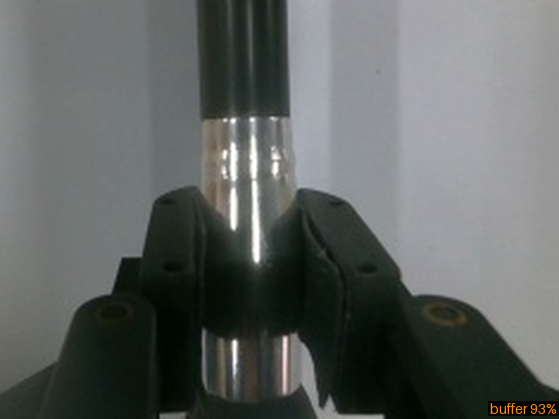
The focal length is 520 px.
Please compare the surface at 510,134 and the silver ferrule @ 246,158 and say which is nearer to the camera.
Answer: silver ferrule @ 246,158
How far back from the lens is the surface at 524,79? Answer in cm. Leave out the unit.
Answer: 16.7
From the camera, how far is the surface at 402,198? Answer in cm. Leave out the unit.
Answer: 16.6
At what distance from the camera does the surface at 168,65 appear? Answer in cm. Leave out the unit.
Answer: 15.4
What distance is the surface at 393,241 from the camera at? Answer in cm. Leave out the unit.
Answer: 16.7
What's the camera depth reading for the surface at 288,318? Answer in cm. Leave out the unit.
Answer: 9.0
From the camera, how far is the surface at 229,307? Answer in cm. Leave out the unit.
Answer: 8.9
